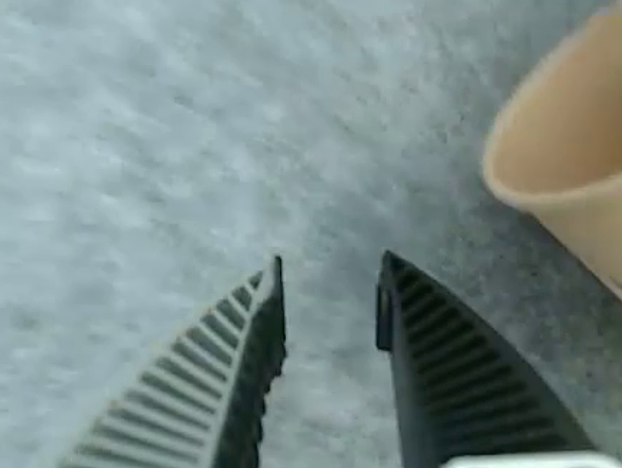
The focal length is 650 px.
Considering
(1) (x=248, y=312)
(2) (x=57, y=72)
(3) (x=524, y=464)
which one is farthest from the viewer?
(2) (x=57, y=72)

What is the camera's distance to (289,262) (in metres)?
0.160

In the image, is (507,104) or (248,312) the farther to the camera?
(507,104)

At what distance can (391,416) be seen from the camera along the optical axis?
0.551 feet

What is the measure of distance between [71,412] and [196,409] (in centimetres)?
8.4

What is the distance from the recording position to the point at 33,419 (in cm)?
16.2

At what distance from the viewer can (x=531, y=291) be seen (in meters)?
0.165

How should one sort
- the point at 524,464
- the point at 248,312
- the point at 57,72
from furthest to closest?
1. the point at 57,72
2. the point at 248,312
3. the point at 524,464

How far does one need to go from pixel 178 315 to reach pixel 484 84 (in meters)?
0.093

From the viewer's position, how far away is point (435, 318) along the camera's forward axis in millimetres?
110

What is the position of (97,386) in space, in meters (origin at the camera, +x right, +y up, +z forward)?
(-0.051, -0.036, 0.162)

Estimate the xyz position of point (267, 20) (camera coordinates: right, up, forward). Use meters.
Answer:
(-0.010, 0.050, 0.152)

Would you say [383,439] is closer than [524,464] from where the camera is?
No

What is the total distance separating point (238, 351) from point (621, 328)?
0.114 metres

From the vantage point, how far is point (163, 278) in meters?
0.159

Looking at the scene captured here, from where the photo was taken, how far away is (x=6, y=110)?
15.1cm

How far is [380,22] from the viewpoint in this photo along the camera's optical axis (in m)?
0.153

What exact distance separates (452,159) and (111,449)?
0.105 m

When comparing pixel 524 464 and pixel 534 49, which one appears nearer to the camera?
pixel 524 464

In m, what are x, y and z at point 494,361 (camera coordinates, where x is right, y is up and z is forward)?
(0.028, -0.019, 0.098)

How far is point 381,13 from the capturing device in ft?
0.502

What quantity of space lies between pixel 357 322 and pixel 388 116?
52 millimetres

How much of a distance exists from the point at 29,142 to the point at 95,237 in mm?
26
